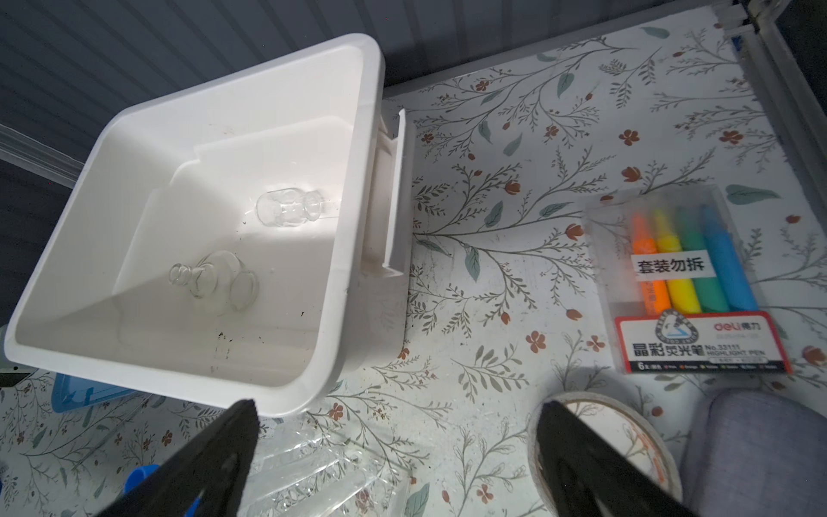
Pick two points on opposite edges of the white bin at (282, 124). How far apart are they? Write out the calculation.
True size ≈ 23.9 cm
Opposite edges: (192, 400), (257, 65)
Size in pixels = √((257 − 192)² + (400 − 65)²) = 341 px
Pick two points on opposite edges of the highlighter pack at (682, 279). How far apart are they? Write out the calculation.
True size ≈ 14.1 cm
Opposite edges: (661, 189), (704, 372)
Size in pixels = √((704 − 661)² + (372 − 189)²) = 188 px
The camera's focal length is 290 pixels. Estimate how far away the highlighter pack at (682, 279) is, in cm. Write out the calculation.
Distance from the camera = focal length × true size / size in pixels = 290 × 14.1 / 188 = 21.8 cm
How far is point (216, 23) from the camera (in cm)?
38.1
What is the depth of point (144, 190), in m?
0.305
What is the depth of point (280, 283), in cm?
37.7
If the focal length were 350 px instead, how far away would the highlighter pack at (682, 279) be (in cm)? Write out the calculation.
Distance from the camera = focal length × true size / size in pixels = 350 × 14.1 / 188 = 26.2 cm
